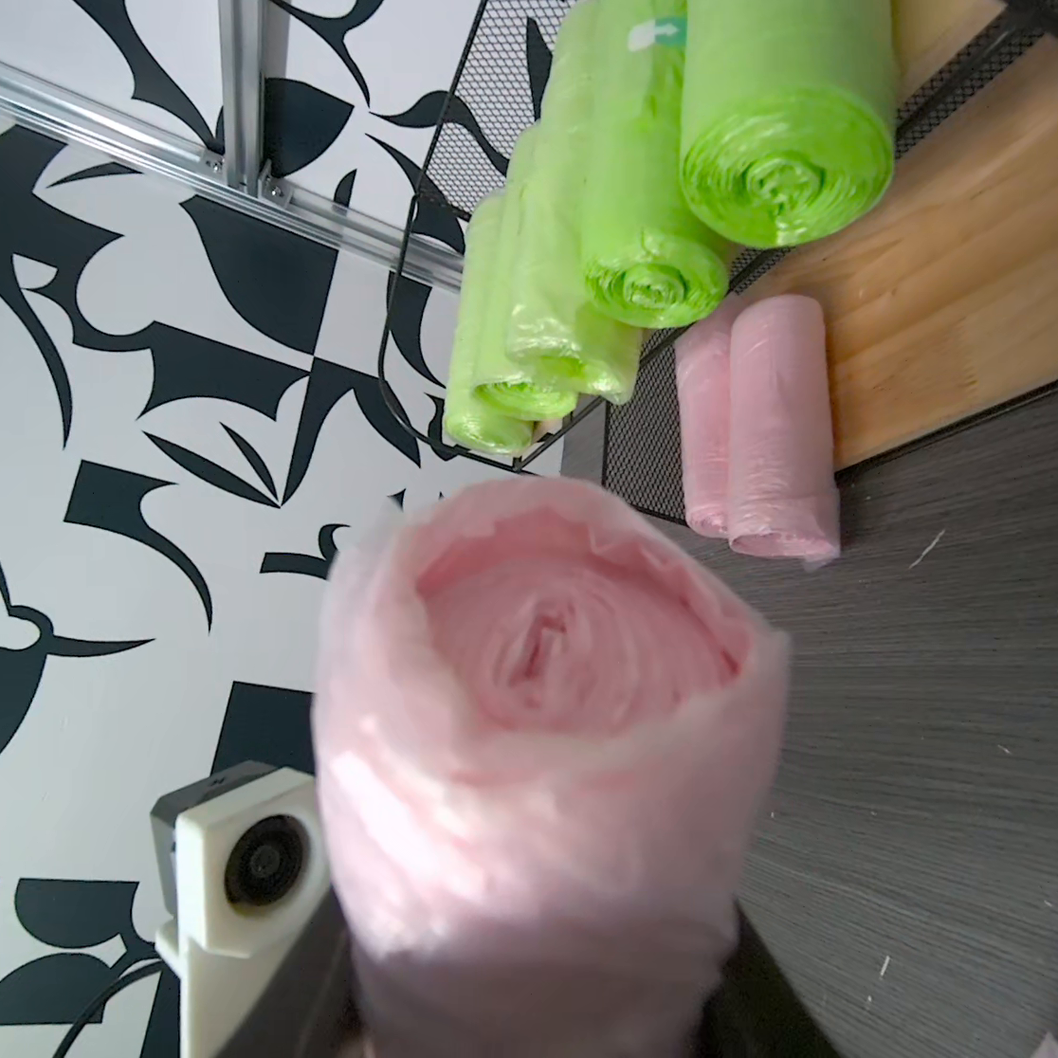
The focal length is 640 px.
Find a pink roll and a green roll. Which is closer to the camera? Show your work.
Pink roll: at (783, 459), depth ≈ 33.4 cm
Green roll: at (790, 41), depth ≈ 14.2 cm
Compare the depths: 14.2 < 33.4
Answer: green roll
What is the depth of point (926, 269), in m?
0.318
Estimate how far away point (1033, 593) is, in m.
0.257
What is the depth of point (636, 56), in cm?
20.0
